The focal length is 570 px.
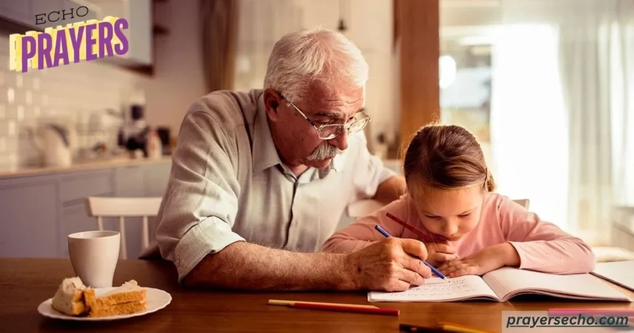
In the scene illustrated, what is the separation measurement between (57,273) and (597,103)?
4.97m

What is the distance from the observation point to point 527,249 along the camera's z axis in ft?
4.11

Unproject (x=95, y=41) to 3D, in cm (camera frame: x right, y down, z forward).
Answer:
(-70, -39, 179)

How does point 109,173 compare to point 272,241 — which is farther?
point 109,173

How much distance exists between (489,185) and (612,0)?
4441 mm

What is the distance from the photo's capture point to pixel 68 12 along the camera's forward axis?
5.55 feet

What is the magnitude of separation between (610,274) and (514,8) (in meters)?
4.43

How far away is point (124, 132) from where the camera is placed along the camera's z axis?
4.79 m

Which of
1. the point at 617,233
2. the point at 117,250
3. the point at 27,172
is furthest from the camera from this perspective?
the point at 617,233

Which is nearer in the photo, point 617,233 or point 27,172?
point 27,172

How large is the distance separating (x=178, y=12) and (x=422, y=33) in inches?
134

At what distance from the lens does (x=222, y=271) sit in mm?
1171

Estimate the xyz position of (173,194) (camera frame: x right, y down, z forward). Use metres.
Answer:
(-0.33, 0.06, 1.32)

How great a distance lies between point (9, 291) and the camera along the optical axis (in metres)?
1.17

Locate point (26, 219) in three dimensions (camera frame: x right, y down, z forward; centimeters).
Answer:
(-137, 25, 267)

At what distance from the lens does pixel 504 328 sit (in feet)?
2.97

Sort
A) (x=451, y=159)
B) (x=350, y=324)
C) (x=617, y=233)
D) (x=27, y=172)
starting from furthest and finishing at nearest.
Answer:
(x=617, y=233), (x=27, y=172), (x=451, y=159), (x=350, y=324)

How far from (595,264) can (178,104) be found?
5071 mm

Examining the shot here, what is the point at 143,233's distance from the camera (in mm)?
2129

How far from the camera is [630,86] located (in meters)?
5.03

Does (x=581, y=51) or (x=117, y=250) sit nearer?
(x=117, y=250)

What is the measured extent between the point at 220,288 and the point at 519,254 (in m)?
0.65

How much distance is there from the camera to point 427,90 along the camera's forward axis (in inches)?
128
